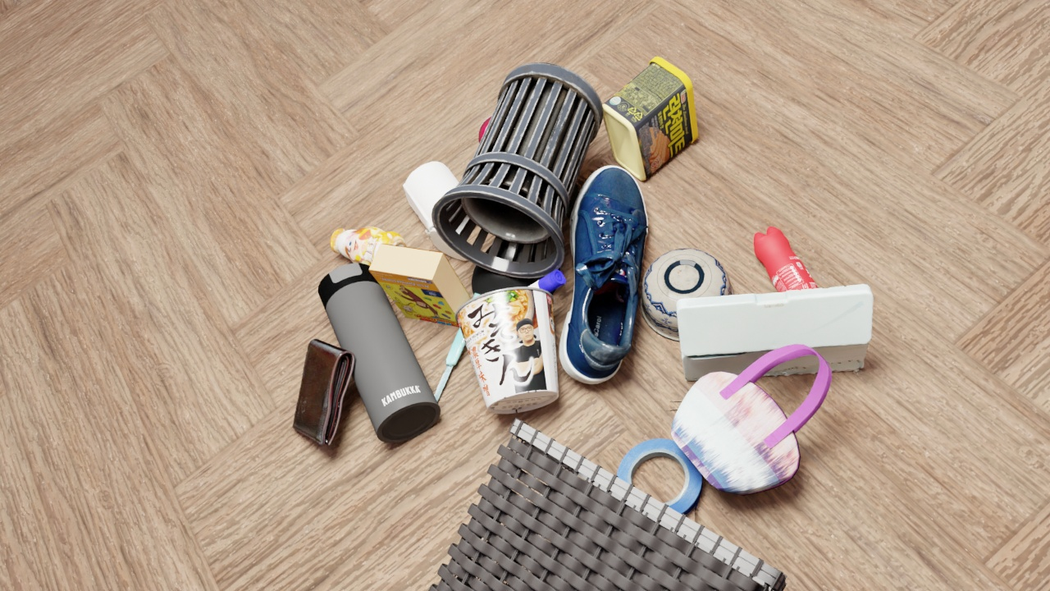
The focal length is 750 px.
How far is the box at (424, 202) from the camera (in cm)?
105.4
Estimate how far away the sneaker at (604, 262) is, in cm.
90.9
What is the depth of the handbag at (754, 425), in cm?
79.1
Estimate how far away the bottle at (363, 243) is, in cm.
106.6
